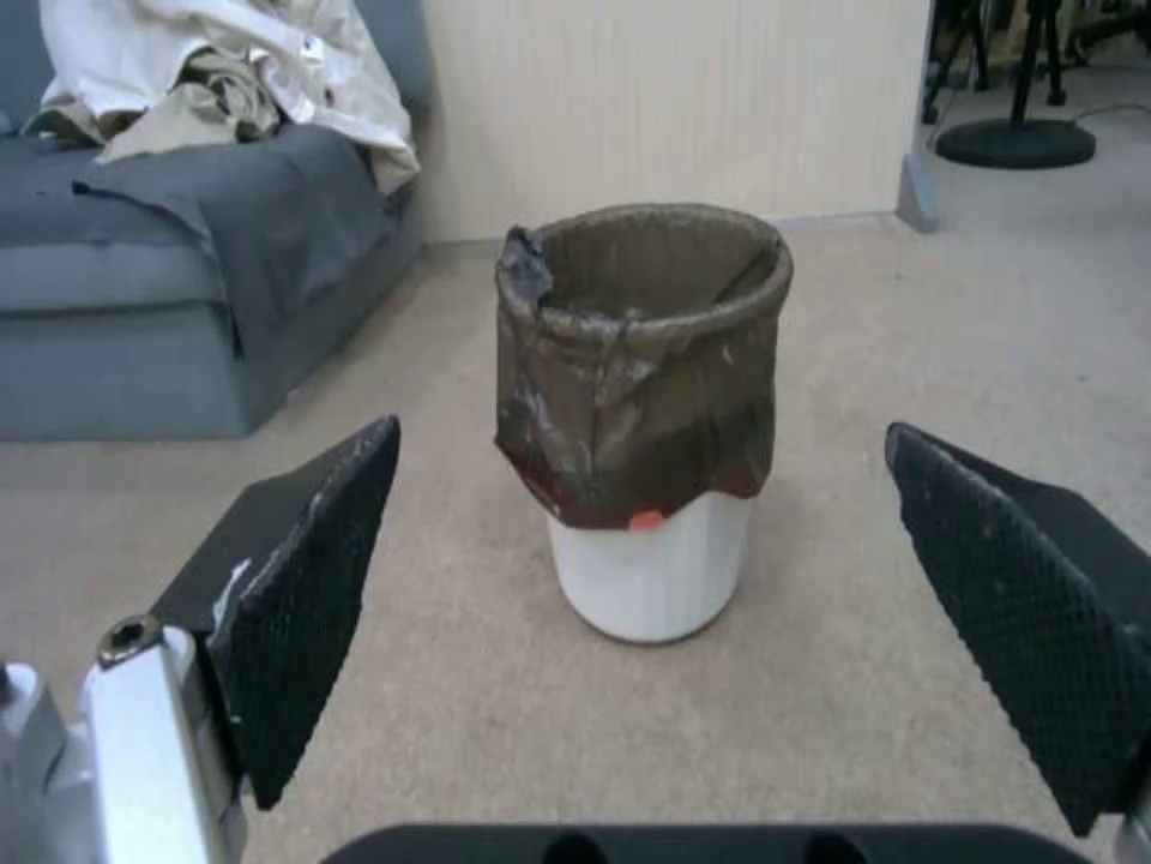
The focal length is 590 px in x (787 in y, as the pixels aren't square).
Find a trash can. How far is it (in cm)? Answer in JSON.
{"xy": [642, 472], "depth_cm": 44.7}
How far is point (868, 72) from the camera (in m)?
1.314
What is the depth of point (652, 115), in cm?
137.1
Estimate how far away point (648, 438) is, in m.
0.438
